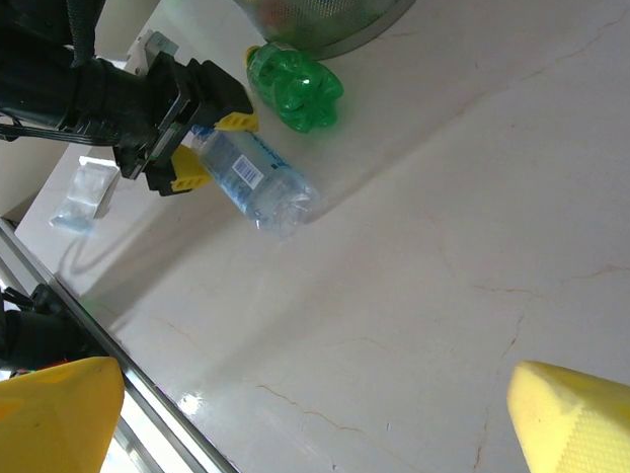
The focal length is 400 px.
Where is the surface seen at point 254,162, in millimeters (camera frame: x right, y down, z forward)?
(-52, -63, 341)

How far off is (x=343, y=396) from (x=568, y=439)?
0.24m

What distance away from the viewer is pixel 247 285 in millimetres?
372

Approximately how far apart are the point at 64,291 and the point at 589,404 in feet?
1.85

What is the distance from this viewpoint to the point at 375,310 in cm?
31.1

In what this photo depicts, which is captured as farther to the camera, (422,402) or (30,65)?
(422,402)

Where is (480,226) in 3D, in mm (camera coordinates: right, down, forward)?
(123, -8, 297)

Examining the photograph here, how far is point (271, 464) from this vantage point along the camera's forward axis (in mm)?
306

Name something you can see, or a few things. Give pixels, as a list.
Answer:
- clear bottle [259, 178]

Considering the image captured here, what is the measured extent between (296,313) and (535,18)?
1.052 feet

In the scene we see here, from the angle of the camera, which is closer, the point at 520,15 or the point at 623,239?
the point at 623,239

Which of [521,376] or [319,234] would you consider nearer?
[521,376]

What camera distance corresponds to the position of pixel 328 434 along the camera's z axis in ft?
0.97

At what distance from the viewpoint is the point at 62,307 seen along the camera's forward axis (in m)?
0.47

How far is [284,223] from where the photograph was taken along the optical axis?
1.223ft

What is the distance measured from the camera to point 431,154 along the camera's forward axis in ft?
1.10

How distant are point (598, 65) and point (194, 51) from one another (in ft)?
1.53

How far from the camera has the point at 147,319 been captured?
1.360 feet
